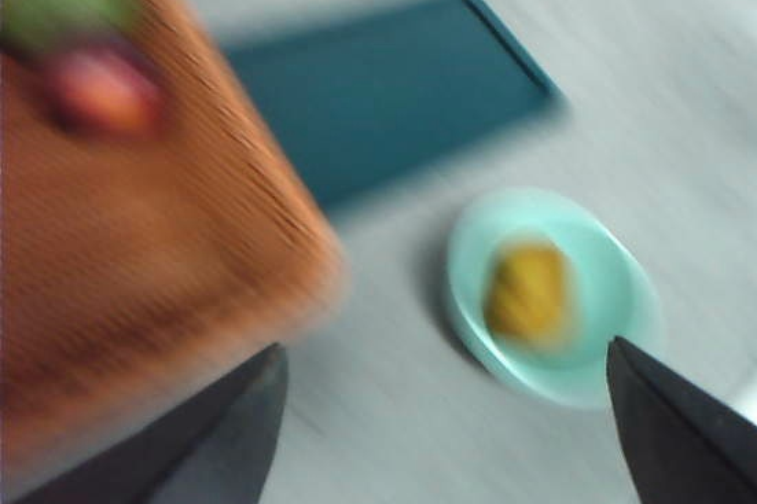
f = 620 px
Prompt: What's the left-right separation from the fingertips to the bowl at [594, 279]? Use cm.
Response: right 9.2

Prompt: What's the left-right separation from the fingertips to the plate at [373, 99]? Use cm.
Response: left 5.7

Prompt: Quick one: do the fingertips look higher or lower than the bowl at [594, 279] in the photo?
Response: Lower

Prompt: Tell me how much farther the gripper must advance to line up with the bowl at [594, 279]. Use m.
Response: 0.258

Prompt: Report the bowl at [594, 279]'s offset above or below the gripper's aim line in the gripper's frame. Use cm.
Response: down 11.4

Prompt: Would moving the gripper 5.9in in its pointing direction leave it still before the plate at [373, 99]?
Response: Yep

